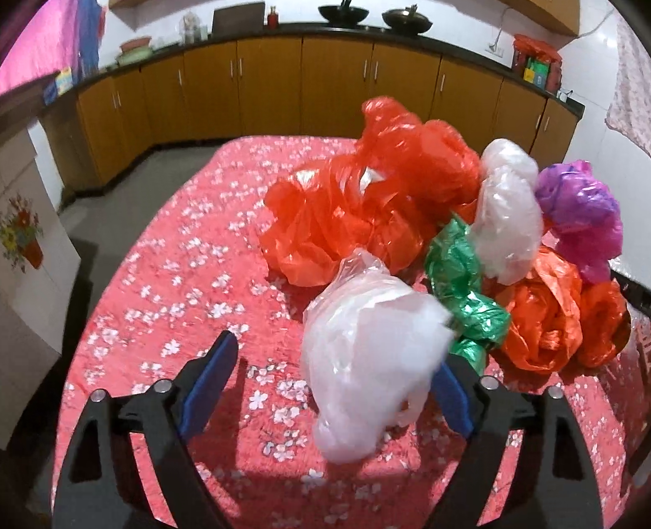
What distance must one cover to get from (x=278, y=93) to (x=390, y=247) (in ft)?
4.91

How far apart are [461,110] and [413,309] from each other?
5.255ft

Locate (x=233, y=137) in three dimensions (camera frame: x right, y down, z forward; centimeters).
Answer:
(-61.0, -83.3, 147.0)

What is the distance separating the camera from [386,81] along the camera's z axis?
1.12m

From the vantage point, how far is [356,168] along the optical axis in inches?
5.07

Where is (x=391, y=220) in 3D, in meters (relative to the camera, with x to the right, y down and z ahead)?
(0.033, -0.022, 0.125)

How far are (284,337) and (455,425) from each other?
100mm

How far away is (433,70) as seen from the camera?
1013 mm

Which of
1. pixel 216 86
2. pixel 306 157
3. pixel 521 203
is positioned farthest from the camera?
pixel 216 86

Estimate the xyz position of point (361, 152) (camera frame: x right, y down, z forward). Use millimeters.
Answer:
(19, -61, 129)

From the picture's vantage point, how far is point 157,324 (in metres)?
0.14

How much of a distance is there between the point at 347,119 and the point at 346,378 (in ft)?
5.02

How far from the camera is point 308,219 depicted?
0.12m

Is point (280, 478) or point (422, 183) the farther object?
point (422, 183)

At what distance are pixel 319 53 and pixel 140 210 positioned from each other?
126.0 cm

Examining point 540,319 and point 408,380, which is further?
point 540,319

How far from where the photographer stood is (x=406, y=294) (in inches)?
3.59

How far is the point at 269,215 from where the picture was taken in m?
0.21

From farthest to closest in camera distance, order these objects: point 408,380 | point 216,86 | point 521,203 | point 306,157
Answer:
point 216,86 → point 306,157 → point 521,203 → point 408,380

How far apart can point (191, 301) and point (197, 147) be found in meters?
1.81

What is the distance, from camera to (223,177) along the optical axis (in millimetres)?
259

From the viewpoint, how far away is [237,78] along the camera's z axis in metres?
1.14

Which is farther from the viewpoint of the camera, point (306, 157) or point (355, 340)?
point (306, 157)
